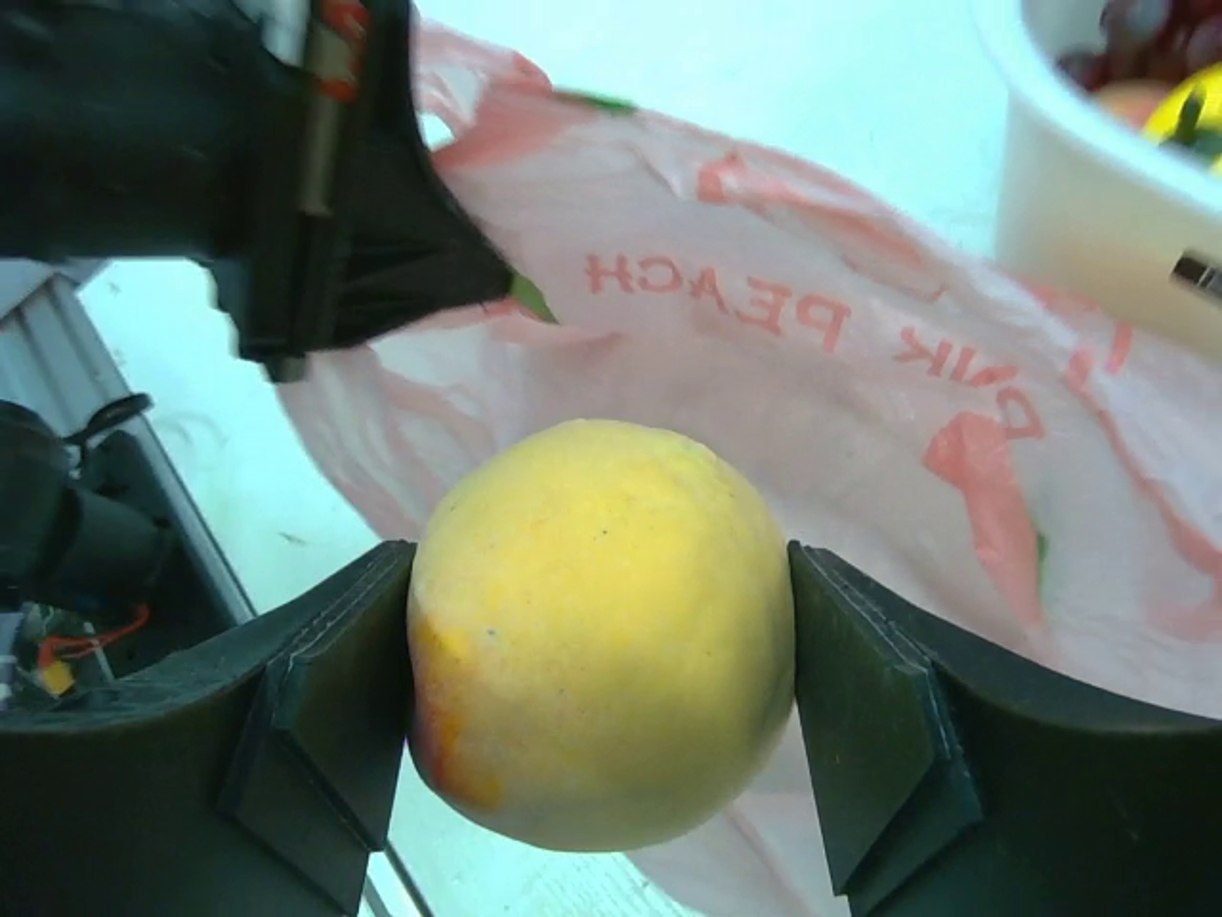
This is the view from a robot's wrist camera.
Q: What gripper opening do I need for the yellow fruit near (600, 602)?
A: 61 mm
Q: What is the true 3D distance from the plastic bag near (944, 421) to the yellow fruit near (600, 602)?
A: 208 mm
Q: Which is nearer to us in this shot, the yellow fruit near (600, 602) or the plastic bag near (944, 421)?
A: the yellow fruit
